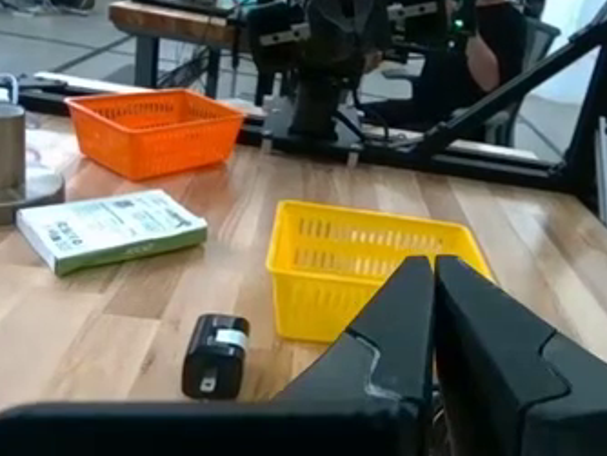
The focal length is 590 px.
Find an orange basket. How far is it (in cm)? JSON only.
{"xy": [153, 133], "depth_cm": 57.8}
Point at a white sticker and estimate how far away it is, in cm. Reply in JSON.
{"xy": [233, 337], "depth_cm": 34.1}
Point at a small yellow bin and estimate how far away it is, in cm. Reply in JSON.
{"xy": [338, 249], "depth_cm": 48.7}
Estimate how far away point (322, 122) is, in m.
0.77
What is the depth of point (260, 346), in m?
0.39
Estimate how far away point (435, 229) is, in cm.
49.1
